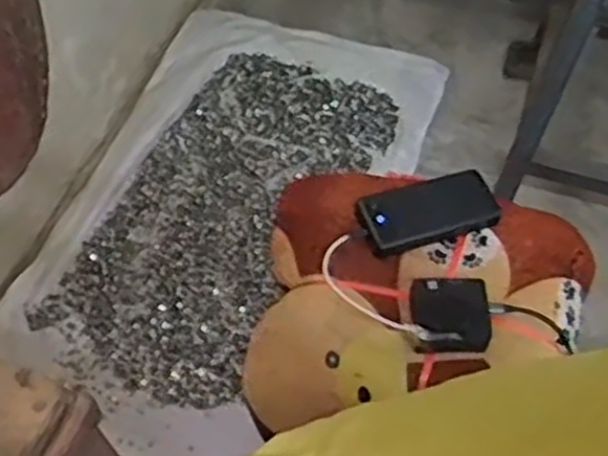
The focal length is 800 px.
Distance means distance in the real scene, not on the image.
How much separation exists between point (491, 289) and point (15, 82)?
616 millimetres

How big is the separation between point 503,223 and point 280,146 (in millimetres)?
705

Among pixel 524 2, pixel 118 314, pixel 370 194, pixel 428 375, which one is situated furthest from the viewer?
pixel 524 2

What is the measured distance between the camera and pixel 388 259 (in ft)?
2.85

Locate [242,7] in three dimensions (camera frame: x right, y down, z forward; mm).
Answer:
(-140, -501, 1825)

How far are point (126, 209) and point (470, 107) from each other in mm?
701

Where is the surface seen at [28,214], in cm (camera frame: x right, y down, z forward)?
(-43.9, -2.1, 129.9)

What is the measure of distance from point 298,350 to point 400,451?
59.1cm

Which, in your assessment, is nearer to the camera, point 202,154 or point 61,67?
point 61,67

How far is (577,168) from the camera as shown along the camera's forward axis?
4.254 feet

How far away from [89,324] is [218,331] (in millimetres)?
206

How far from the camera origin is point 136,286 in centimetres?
135.1

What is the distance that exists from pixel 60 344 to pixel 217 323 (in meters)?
0.25

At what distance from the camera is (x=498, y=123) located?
1.56 metres

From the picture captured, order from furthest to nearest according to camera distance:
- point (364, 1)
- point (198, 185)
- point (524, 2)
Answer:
point (364, 1), point (524, 2), point (198, 185)

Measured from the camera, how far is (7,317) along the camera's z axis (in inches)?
52.08

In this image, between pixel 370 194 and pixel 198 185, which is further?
pixel 198 185

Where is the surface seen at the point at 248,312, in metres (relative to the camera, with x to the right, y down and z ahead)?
(-0.091, 0.138, 1.317)

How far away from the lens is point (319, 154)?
4.993 ft

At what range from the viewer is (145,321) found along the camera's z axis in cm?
131.1

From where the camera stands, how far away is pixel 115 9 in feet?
4.78

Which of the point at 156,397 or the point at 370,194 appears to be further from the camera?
the point at 156,397

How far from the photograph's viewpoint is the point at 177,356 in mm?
1275
